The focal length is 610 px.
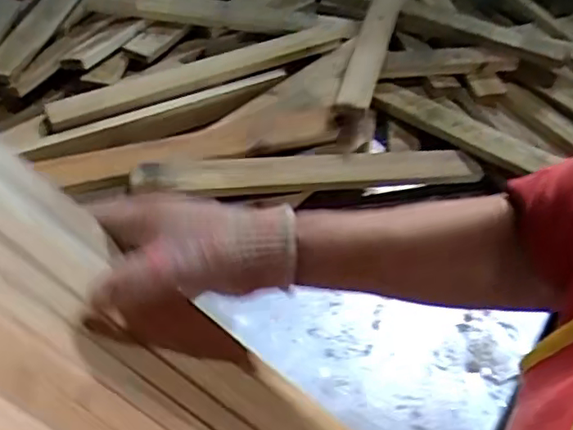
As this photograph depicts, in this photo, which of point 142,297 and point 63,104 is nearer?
point 142,297

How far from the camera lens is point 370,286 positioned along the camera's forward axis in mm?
443

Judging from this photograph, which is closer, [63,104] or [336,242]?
[336,242]

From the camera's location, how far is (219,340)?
45.2 cm

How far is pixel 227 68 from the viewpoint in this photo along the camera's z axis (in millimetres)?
1025

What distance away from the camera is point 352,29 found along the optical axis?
1.154 meters

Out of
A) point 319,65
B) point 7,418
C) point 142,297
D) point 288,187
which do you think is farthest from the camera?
point 319,65

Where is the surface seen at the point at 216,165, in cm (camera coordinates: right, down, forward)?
(-9.7, -7.0, 84.9)

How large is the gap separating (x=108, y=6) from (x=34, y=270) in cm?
87.3

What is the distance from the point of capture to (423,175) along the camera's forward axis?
903 mm

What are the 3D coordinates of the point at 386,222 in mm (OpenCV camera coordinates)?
(72, 5, 433)

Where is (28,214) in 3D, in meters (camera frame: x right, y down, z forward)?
(-0.160, -0.001, 0.380)

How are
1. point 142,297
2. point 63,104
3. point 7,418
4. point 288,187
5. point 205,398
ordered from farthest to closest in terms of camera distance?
point 63,104, point 288,187, point 205,398, point 142,297, point 7,418

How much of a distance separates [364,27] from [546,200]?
0.785 metres

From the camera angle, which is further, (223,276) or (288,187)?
(288,187)

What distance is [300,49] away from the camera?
107.8 cm

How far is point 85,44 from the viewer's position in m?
1.072

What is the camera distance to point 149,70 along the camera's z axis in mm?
1042

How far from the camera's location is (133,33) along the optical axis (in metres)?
1.111

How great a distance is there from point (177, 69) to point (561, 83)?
0.662 metres

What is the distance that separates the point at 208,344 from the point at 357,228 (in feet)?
0.446

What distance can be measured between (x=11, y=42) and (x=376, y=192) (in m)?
0.648

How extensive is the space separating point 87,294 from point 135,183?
1.534 ft
